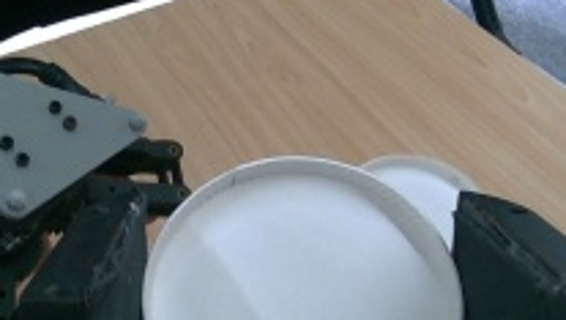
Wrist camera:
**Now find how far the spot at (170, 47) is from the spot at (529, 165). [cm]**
32.8 centimeters

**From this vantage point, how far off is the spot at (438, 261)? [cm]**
9.4 centimeters

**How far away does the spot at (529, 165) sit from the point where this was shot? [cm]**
46.8 centimeters

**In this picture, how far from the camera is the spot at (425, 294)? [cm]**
9.1 centimeters

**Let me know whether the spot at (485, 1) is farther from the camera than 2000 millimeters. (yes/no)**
no

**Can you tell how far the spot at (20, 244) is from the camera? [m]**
0.225 meters

